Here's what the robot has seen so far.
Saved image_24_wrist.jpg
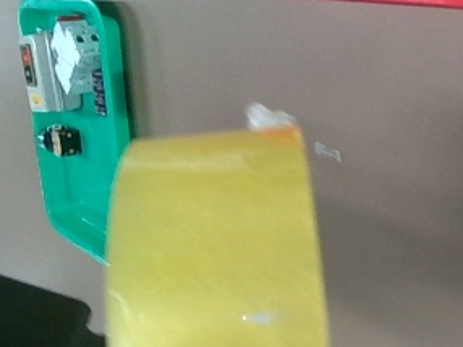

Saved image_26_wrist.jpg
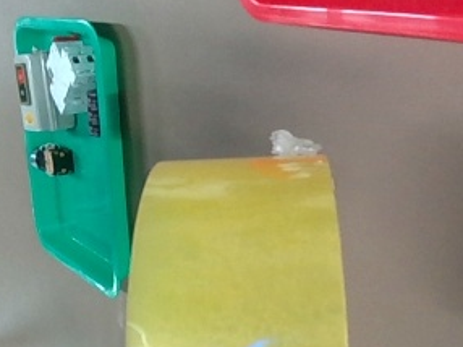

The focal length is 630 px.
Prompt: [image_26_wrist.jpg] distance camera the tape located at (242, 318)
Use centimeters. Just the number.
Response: 12.9

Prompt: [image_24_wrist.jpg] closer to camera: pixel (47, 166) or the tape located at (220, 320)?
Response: tape located at (220, 320)

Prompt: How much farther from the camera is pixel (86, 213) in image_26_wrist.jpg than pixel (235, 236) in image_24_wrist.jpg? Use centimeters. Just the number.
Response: 70.4

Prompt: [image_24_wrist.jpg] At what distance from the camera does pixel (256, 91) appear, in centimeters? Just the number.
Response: 54.2

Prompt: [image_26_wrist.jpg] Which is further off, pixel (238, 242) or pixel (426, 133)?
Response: pixel (426, 133)

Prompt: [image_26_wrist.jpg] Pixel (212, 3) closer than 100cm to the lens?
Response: yes

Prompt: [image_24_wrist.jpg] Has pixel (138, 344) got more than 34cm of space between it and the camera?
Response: no

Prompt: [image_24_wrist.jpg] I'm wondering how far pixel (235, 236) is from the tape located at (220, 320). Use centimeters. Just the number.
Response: 2.2

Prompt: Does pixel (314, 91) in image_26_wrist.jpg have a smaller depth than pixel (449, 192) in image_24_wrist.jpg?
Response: no

